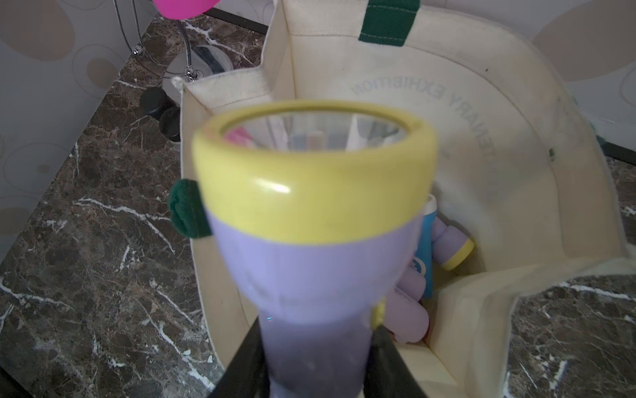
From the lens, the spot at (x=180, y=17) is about 0.227 meters away.
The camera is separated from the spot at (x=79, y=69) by 0.454 meters.
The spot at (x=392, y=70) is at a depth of 0.204 meters.
